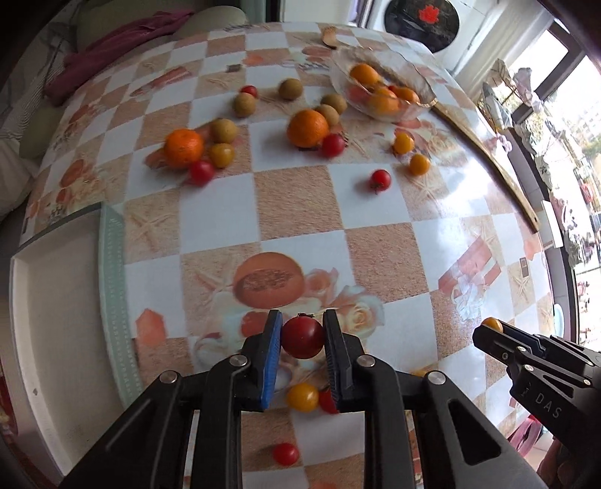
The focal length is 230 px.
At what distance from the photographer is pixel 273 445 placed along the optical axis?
0.14m

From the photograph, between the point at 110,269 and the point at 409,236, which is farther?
the point at 409,236

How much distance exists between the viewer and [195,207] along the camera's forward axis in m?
0.17

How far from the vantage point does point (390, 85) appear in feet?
0.69

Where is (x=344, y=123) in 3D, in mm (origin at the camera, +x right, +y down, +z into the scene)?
(44, -140, 213)

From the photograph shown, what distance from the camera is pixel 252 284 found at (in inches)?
6.50

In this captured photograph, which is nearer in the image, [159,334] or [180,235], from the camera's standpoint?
[159,334]

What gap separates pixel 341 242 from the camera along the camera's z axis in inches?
7.07

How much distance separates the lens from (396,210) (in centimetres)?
19.2

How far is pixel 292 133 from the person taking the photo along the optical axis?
0.18 meters

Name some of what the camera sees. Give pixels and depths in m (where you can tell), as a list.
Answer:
- glass bowl [379,62]
- red tomato [302,337]: 0.103 m
- white tray [53,301]

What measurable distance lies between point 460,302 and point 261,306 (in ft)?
0.58

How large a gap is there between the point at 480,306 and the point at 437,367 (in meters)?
0.08

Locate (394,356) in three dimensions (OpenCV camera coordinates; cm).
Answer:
(7.3, 7.9, 16.1)

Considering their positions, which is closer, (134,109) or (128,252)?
(128,252)

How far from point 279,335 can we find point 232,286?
7.2 cm

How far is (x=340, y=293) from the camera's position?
0.556ft

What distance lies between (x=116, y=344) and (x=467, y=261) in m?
0.31
